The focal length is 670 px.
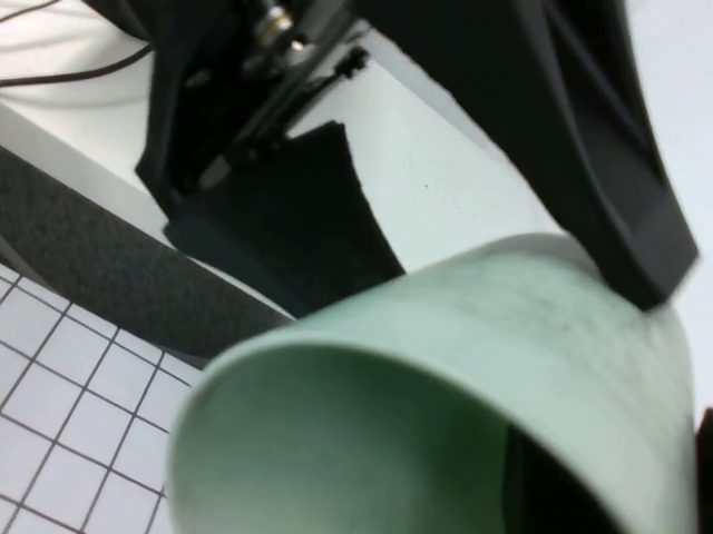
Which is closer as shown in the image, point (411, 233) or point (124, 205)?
point (124, 205)

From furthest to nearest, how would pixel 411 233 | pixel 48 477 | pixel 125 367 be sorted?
pixel 411 233, pixel 125 367, pixel 48 477

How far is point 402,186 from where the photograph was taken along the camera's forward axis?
2.322ft

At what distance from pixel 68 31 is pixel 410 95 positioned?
44.7 cm

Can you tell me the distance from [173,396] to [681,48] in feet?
2.106

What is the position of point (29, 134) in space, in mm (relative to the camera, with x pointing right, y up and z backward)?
(-214, 96, -456)

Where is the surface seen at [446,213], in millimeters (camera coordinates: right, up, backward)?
(105, 68, -723)

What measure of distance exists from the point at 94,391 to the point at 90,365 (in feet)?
0.063

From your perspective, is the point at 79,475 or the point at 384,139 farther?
the point at 384,139

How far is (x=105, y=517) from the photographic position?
415 mm

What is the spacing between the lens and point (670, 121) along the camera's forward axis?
0.760m

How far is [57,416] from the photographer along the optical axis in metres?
0.433

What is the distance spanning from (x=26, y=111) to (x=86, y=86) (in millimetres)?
60

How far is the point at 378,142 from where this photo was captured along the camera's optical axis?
2.410ft

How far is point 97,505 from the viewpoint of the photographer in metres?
0.416

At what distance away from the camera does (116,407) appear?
0.462 m

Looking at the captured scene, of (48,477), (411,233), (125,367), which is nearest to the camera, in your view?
(48,477)

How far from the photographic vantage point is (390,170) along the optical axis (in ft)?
2.337

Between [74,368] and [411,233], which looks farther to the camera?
[411,233]

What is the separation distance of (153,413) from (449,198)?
41.4 centimetres

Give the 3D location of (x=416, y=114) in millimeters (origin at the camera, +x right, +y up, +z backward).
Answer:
(83, 200, -828)

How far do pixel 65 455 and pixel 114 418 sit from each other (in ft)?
0.138

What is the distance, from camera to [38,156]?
0.467 meters
